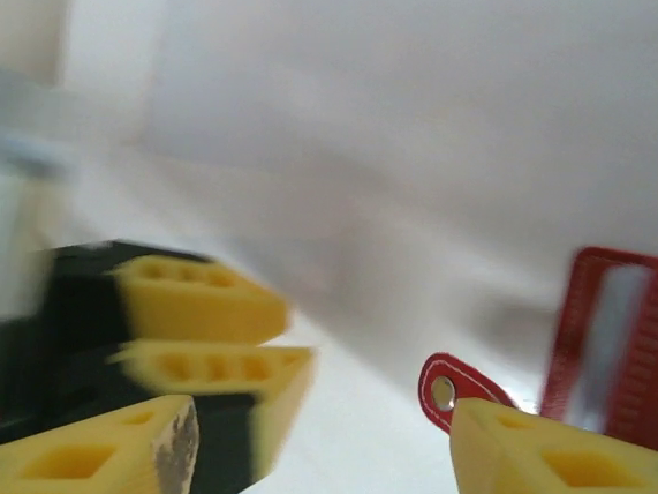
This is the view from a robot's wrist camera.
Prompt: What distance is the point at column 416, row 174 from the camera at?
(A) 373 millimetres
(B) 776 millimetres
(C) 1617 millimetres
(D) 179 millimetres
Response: (D) 179 millimetres

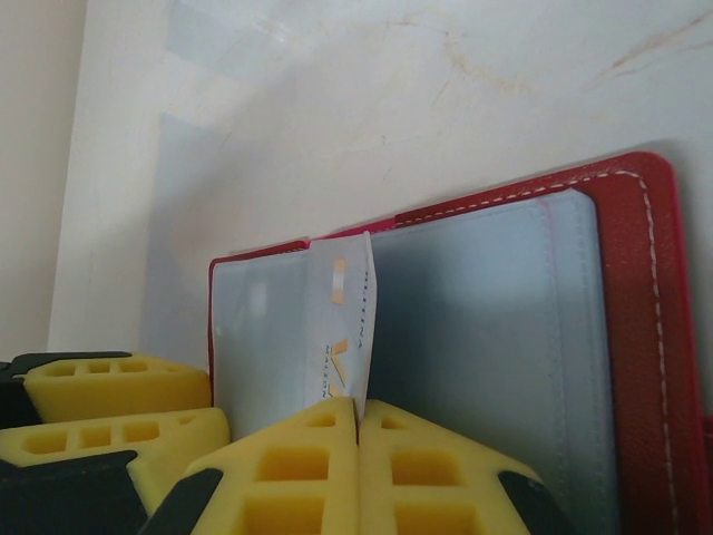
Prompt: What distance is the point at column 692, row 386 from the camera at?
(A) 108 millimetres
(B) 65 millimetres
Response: (B) 65 millimetres

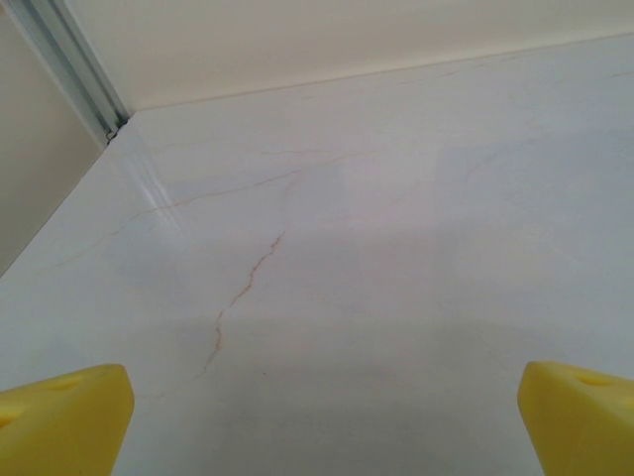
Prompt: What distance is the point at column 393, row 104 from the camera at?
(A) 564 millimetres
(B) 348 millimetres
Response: (B) 348 millimetres

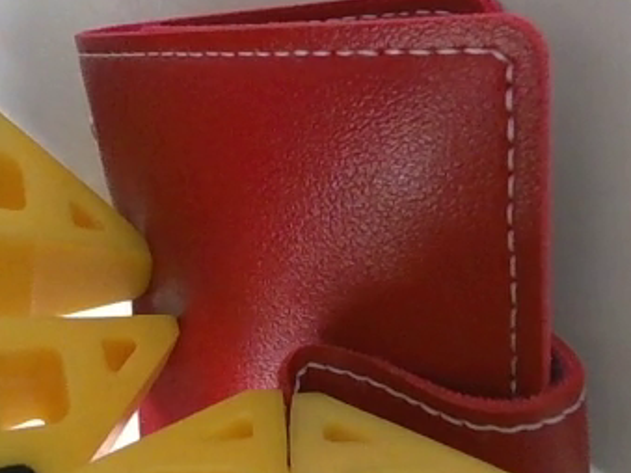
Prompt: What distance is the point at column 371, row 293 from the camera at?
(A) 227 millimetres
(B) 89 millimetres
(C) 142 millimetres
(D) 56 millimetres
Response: (B) 89 millimetres

